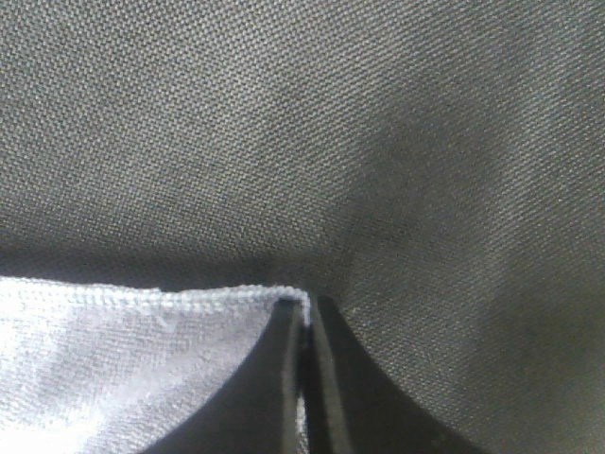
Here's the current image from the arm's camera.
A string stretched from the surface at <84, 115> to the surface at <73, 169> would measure 18 mm.
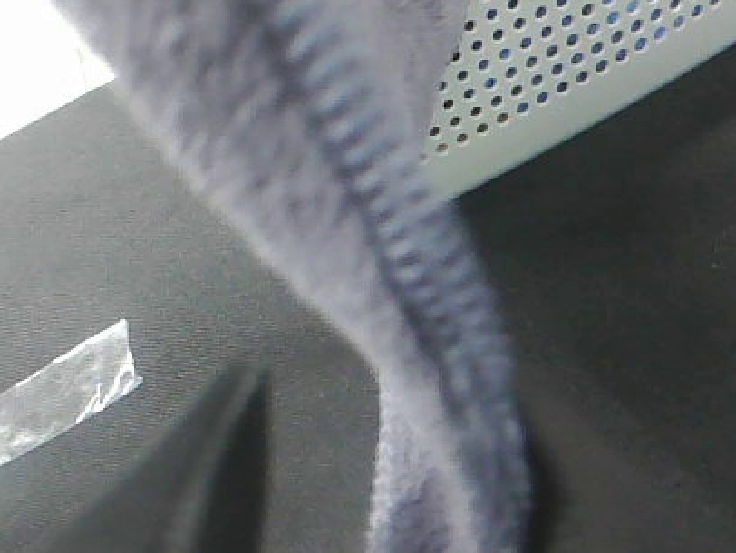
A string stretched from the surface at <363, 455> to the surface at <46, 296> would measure 238 mm.
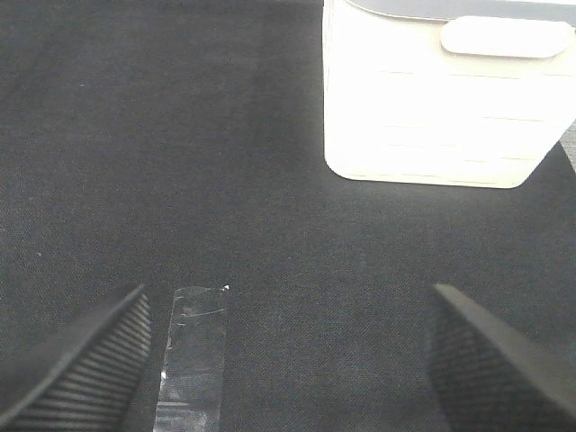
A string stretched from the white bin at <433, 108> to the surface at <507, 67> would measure 63 mm.
